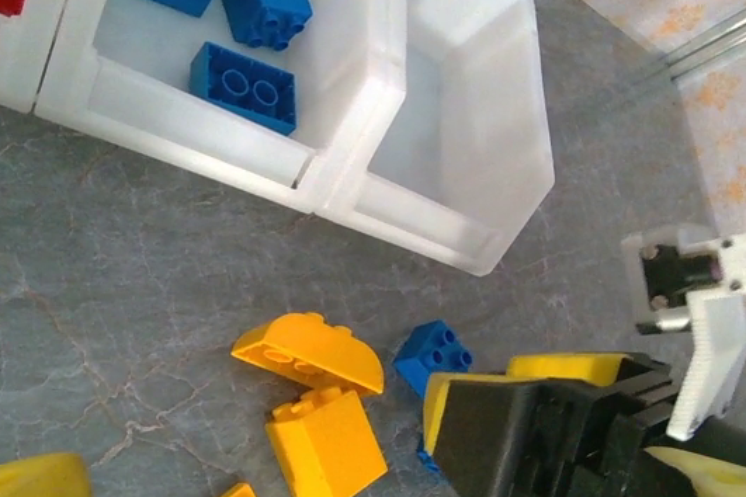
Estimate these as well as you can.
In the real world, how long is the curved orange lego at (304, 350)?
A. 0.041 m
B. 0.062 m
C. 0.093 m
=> B. 0.062 m
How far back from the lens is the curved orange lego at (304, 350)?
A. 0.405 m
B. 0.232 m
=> B. 0.232 m
